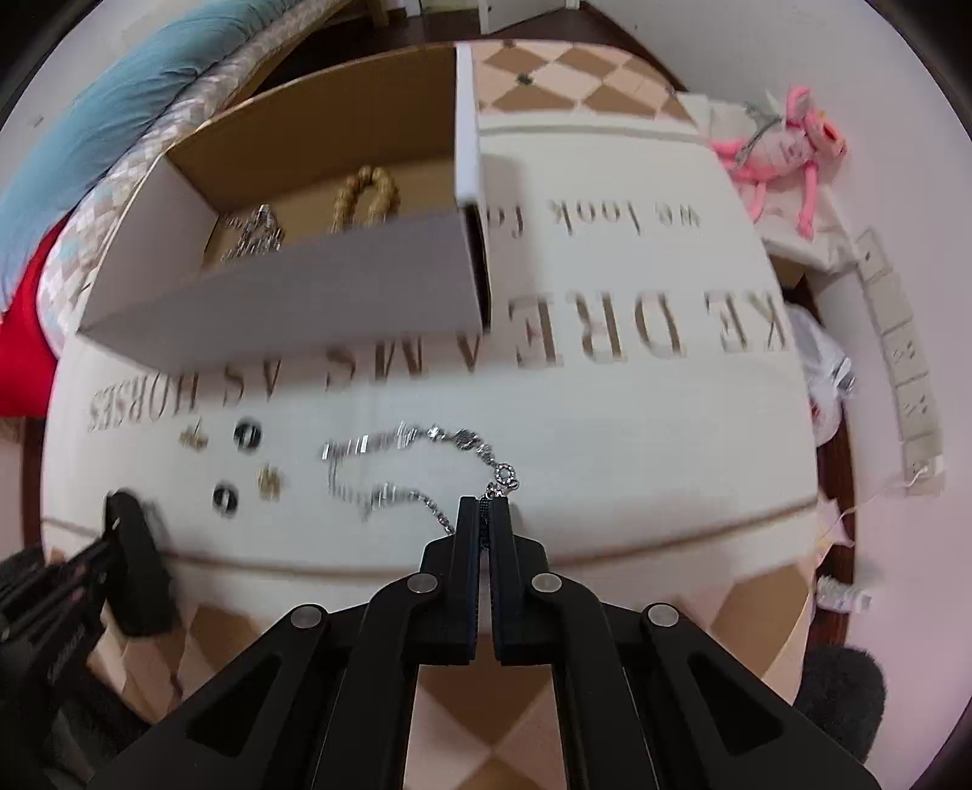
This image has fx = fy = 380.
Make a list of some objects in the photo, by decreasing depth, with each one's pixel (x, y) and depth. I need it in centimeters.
1. wooden bead bracelet: [385, 204]; 15.8 cm
2. white cardboard box: [444, 123]; 15.1 cm
3. gold earring: [193, 439]; 14.7 cm
4. black ring earring: [247, 432]; 14.6 cm
5. gold earring: [269, 478]; 14.0 cm
6. black ring earring: [225, 499]; 13.9 cm
7. silver chain necklace: [387, 494]; 13.6 cm

